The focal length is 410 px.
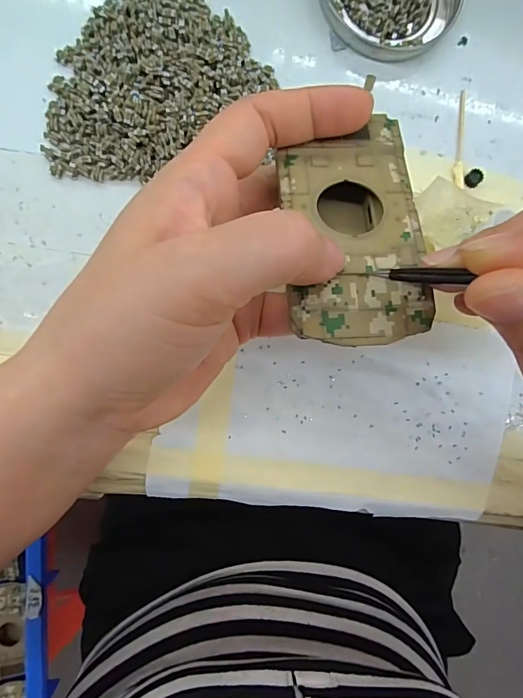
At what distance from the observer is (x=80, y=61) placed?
0.709 ft

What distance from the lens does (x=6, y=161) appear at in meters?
0.21

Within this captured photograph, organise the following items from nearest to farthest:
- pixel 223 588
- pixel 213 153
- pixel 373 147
1. pixel 213 153
2. pixel 373 147
3. pixel 223 588

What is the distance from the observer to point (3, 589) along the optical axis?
0.44m

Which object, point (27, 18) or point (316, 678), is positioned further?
point (27, 18)

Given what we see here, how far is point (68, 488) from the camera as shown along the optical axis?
16.2 centimetres

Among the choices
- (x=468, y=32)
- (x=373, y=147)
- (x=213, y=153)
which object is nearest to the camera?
(x=213, y=153)

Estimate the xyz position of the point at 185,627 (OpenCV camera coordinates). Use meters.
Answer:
(-0.050, 0.185, 0.261)

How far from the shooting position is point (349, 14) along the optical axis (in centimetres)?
23.8

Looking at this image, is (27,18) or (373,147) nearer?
(373,147)

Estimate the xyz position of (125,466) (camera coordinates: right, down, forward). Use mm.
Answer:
(-66, 59, 203)

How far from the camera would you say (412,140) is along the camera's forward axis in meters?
0.24

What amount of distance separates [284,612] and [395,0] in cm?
37.1

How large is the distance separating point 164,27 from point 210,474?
0.737 feet

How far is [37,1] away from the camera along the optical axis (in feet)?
0.78

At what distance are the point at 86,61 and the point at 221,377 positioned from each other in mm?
163

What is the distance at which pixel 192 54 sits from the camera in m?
0.22

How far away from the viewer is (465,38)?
24.5 cm

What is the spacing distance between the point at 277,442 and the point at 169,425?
55 mm

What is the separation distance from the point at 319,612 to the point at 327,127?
287mm

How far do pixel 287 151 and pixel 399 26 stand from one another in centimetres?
14.1

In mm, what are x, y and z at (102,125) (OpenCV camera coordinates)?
(-76, -106, 214)

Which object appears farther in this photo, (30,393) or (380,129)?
(380,129)
